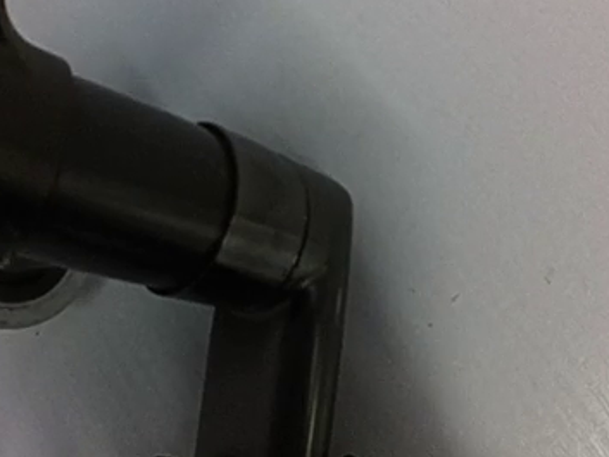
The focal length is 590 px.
[request] what is distance between the surface at (592,68) and the surface at (478,212)
[reply] 3.5 centimeters.
[request] Roughly how far is the surface at (337,97) from the surface at (316,335) in the actual scene?
[reply] 5.0 centimeters.
[request] Tell me how far into the scene the surface at (38,73) sits, measured from the camera.
[reply] 6.1 centimeters.
[request] What is the distance between the camera and the surface at (273,157)?
[reply] 8.9 centimeters.
[request] What's the spatial distance between the surface at (409,171) and the surface at (273,157)?
[reply] 3.1 centimeters.
[request] How far from the camera would you say the surface at (409,171) is?
[reply] 10.8 centimeters.
